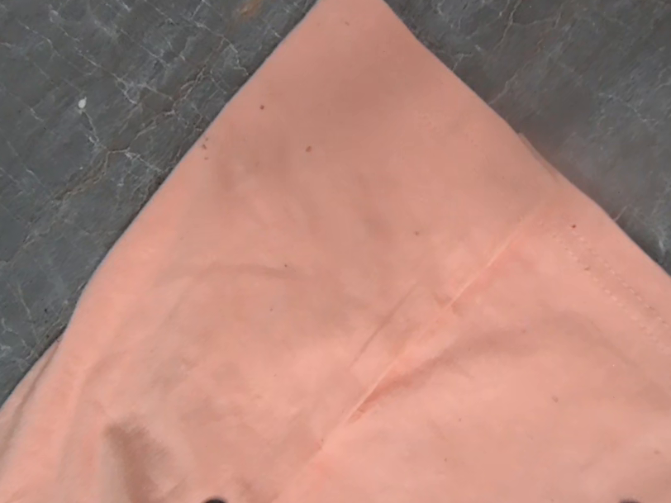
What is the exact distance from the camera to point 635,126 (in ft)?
0.671

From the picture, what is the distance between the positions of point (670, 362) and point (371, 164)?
13.6cm

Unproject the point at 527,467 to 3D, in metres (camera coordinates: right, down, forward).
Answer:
(0.074, 0.078, 0.210)

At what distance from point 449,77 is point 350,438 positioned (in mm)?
142

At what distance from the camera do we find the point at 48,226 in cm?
26.9

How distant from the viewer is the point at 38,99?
274mm

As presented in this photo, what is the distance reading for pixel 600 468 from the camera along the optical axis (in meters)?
0.203

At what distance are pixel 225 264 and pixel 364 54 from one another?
101 mm

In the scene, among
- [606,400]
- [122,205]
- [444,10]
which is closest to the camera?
[606,400]

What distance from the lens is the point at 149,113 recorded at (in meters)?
0.260

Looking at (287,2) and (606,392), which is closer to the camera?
(606,392)

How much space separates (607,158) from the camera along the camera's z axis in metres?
0.207

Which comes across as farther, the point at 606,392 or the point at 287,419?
the point at 287,419

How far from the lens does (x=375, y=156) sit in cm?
22.2

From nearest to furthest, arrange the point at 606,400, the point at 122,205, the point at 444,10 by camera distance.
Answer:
the point at 606,400 → the point at 444,10 → the point at 122,205

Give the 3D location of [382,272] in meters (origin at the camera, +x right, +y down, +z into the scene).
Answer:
(0.020, 0.008, 0.229)

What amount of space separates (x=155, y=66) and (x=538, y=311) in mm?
194

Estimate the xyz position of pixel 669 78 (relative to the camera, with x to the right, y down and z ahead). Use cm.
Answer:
(13.4, -6.5, 20.2)

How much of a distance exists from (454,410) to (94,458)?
14.9 cm

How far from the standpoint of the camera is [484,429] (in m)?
0.215

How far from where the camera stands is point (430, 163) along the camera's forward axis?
0.716 ft

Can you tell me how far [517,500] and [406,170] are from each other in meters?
0.127

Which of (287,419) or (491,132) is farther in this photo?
(287,419)
